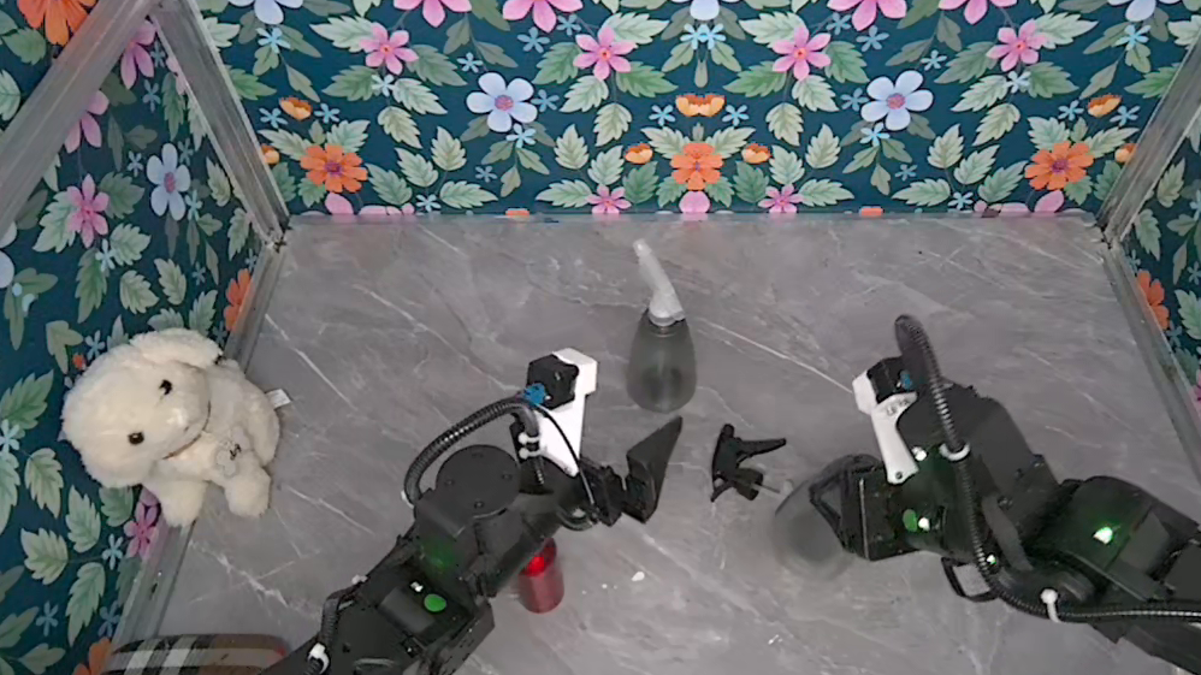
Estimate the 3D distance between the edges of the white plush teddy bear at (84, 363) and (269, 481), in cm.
21.6
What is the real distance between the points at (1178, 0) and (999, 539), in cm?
79.3
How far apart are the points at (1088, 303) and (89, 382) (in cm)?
114.0
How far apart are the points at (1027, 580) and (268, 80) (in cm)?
100.5
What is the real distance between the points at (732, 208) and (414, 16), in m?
0.50
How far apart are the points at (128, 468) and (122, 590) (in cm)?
19.9
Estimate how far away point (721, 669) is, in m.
0.86
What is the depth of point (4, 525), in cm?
77.6
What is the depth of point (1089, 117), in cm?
114.7
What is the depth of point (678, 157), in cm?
119.0
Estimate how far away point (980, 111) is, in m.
1.14
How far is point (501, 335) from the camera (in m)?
1.11
